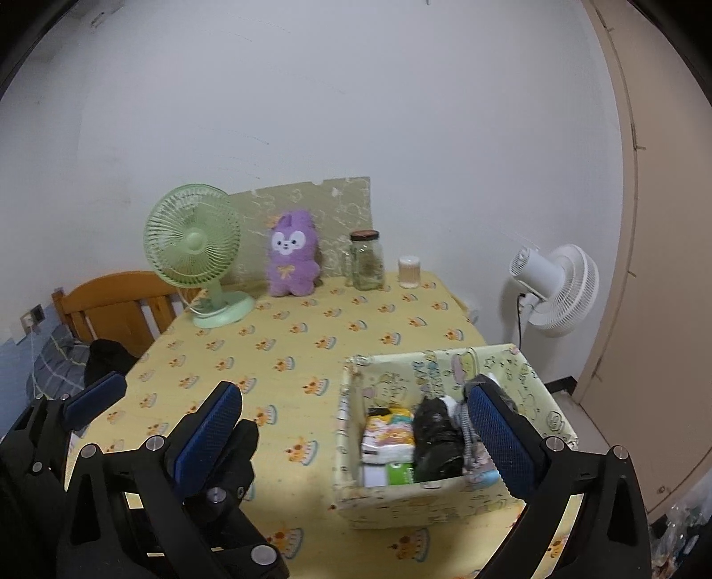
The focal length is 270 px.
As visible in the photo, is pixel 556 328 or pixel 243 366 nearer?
pixel 243 366

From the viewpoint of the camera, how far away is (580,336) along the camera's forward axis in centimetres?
94.2

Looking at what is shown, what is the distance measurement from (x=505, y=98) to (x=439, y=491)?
94.7cm

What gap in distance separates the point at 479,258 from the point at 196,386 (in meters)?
0.81

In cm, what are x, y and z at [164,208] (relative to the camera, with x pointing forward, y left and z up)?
(40.8, 36.2, 18.8)

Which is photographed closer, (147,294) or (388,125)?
(388,125)

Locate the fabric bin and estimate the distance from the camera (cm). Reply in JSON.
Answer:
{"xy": [450, 497], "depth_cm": 15.0}

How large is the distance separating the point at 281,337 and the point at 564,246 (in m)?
0.82

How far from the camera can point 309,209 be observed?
0.71 meters

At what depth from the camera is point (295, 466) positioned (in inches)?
10.48

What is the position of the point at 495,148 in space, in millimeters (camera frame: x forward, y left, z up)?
(632, -419, 468)

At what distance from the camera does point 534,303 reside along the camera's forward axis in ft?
2.22

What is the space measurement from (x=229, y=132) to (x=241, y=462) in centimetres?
79.9

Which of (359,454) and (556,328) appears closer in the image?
(359,454)

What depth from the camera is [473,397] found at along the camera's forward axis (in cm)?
10.3

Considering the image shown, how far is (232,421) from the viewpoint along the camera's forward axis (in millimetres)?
96

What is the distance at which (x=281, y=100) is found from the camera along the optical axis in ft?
1.85

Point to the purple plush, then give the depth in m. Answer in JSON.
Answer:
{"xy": [292, 254], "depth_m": 0.657}

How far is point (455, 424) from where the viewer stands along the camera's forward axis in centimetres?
22.4
